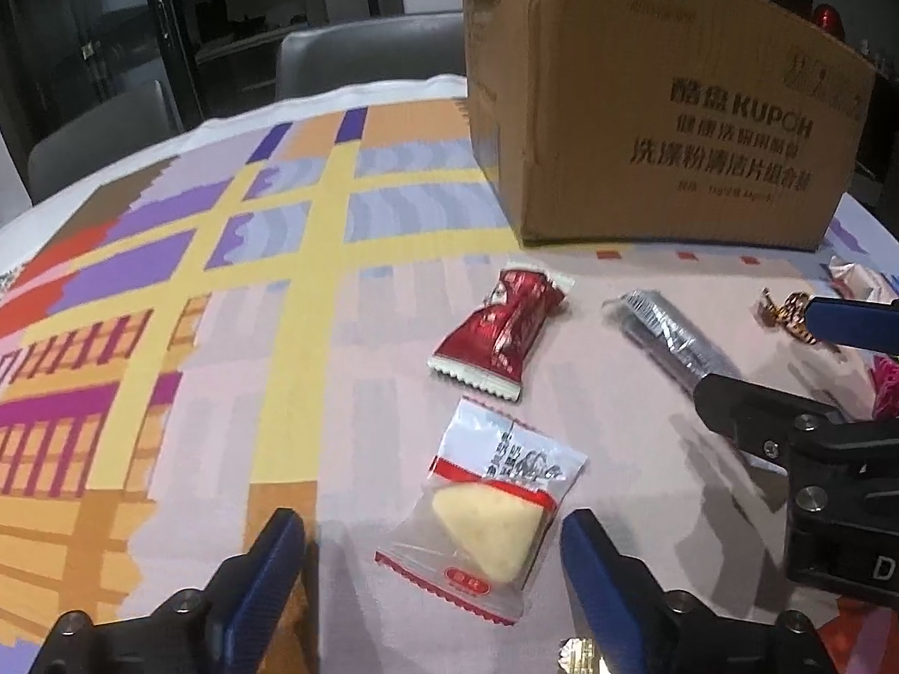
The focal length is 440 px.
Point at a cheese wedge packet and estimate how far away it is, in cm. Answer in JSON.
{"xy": [497, 484], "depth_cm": 12.4}
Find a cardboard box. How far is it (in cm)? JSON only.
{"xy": [643, 96], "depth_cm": 13.8}
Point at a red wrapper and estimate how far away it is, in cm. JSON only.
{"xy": [485, 350], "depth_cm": 15.0}
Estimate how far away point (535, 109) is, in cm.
14.8
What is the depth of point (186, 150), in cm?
42.1
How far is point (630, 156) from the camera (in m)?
0.16
